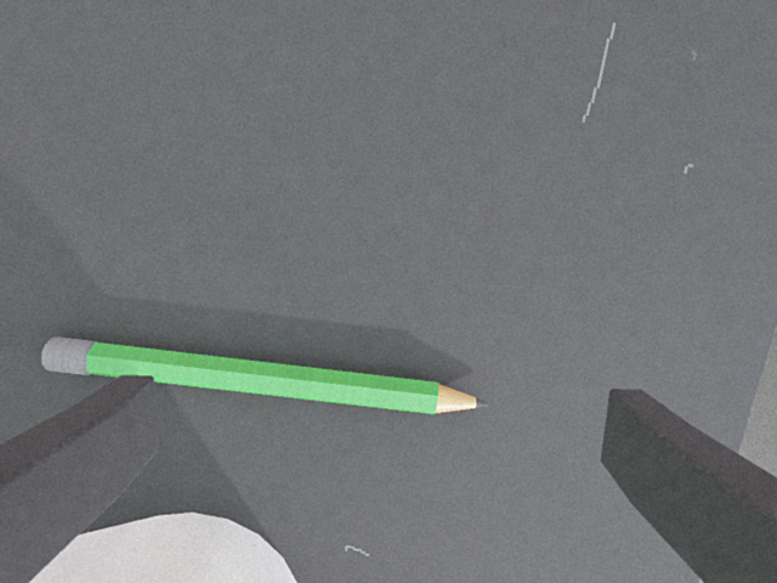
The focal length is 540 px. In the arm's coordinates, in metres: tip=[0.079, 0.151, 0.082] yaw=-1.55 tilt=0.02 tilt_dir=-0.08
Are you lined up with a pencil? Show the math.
Pencil: pixel (253, 377)
Going straight down, the gripper lands at: (383, 338)
Error right in the picture: about -0.040 m
Error up in the picture: about -0.011 m
Picture right, in the arm's axes = (cos(yaw), sin(yaw)) = (cos(-1.55), sin(-1.55)) = (0.021, -1.000)
Picture up, in the arm's axes = (-sin(yaw), cos(yaw)) = (1.000, 0.021)
Move = error right * picture right + error up * picture up = -0.040 * (0.021, -1.000) + (-0.011) * (1.000, 0.021) = (-0.012, 0.040) m
New position = tip + move = (0.079, 0.151) + (-0.012, 0.040) = (0.067, 0.191) m
Distance to move = sqrt((-0.012)^2 + 0.040^2) = 0.042 m
Lined up (within 0.02 m)? 0.042 >= 0.02, so no
